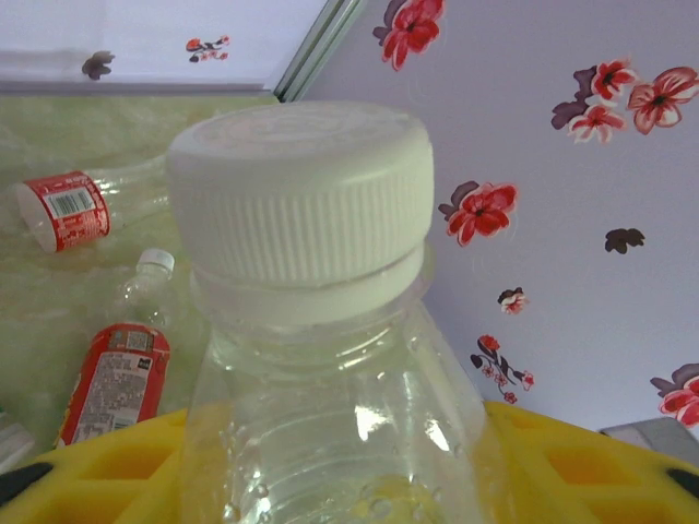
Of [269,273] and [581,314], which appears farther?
[581,314]

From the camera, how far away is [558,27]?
1.619 ft

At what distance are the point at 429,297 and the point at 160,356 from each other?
1.532 feet

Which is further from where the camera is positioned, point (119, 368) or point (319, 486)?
point (119, 368)

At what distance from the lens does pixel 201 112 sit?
1.904 ft

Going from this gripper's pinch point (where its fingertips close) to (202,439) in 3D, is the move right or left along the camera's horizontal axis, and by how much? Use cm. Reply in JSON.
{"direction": "left", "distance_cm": 2.6}

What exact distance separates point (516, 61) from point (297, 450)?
58.0cm

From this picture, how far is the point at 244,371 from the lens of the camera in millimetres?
76

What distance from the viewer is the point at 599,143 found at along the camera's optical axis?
19.86 inches

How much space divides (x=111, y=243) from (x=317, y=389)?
1.366ft

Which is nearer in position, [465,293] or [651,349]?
[651,349]

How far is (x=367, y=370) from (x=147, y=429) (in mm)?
40

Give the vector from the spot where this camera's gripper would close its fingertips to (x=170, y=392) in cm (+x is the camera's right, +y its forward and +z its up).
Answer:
(-16.1, 28.8, -8.8)

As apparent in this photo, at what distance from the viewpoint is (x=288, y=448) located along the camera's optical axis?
2.79 inches

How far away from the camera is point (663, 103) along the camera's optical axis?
1.502 feet

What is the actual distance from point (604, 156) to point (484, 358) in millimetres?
341

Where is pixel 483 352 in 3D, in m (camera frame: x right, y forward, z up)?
(0.212, 0.678, -0.143)

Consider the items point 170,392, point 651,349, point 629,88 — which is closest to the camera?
point 170,392

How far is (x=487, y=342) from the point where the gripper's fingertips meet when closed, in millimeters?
621

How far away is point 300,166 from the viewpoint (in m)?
0.064

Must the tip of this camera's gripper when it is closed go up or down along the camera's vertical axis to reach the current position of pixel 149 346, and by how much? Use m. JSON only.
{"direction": "down", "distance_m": 0.037}

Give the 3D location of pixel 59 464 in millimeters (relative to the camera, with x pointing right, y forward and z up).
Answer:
(-44, 64, -31)

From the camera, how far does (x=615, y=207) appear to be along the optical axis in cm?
51.4

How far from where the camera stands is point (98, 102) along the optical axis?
492 mm

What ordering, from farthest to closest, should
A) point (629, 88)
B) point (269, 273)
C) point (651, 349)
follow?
point (651, 349) > point (629, 88) > point (269, 273)

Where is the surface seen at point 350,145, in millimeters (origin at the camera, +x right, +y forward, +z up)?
(0, 68, 18)

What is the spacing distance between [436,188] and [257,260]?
0.609 m
